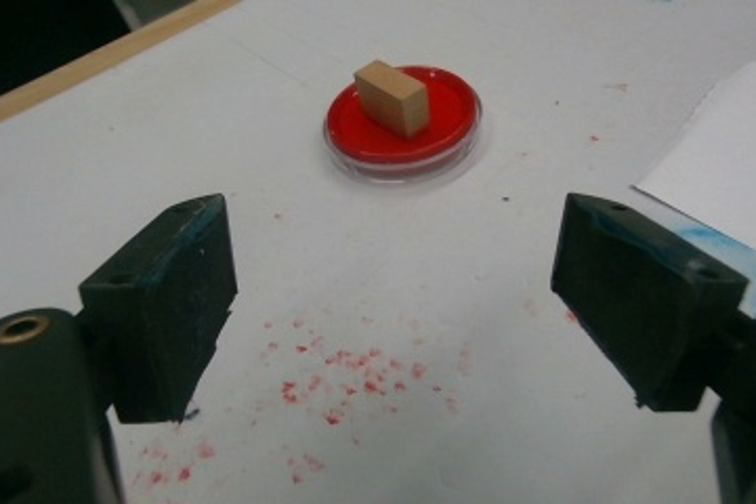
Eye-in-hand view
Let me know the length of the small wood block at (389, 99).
0.042 m

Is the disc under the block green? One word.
Red

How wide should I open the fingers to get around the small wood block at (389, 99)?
0.026 m

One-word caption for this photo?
Stamping

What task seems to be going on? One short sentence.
A gripper seems to be about to pick up a wooden block from a round red dish, perhaps for stamping or painting.

